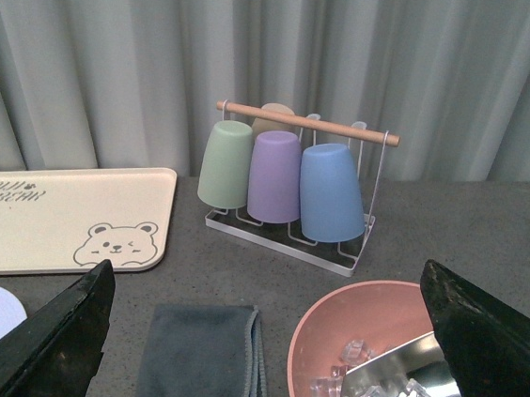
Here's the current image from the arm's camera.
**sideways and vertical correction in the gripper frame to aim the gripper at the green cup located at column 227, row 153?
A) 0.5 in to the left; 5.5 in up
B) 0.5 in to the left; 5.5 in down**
B

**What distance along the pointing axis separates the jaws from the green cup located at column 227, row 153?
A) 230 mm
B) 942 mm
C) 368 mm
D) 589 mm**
C

